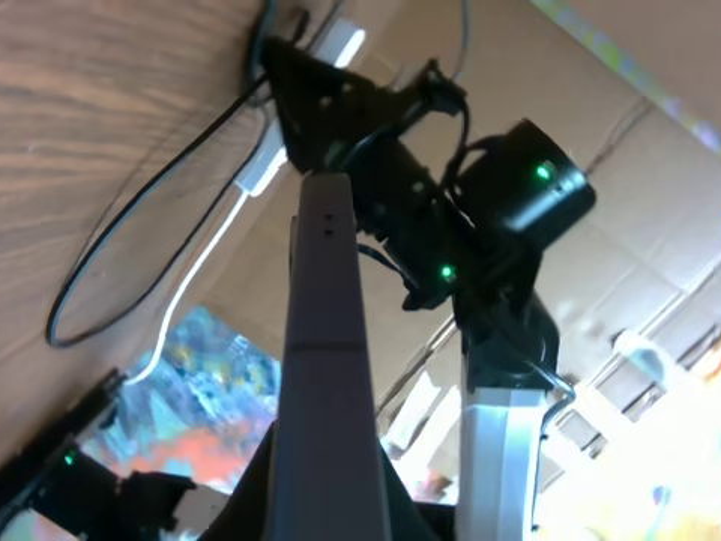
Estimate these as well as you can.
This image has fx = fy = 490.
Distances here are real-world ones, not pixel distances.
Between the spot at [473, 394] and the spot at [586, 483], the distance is 94 cm.
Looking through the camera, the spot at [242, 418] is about 110 cm away.
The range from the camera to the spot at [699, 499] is 109 cm.
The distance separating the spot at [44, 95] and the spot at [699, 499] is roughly 137 cm.
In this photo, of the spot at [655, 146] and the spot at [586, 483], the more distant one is the spot at [586, 483].
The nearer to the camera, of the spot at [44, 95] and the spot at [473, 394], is the spot at [44, 95].
